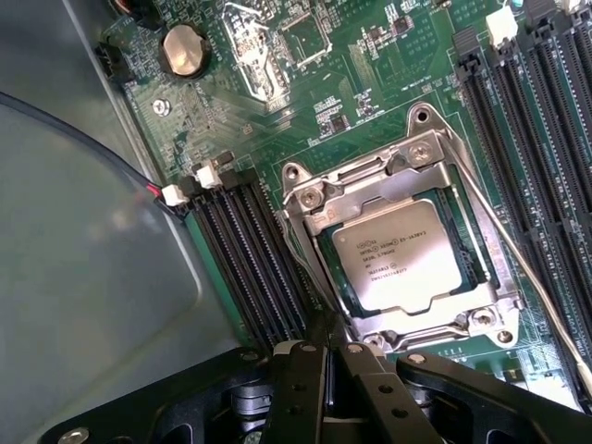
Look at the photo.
0.87in of clearance, enough for the processor socket @ (398, 245)? Return a boolean. false
Can you tell how far the green motherboard @ (364, 59) is from the camera, in inches? A rough figure will do. Just the number. 5
From this vantage point, how far off is the processor socket @ (398, 245), in inches? A rough figure will do. Just the number. 6
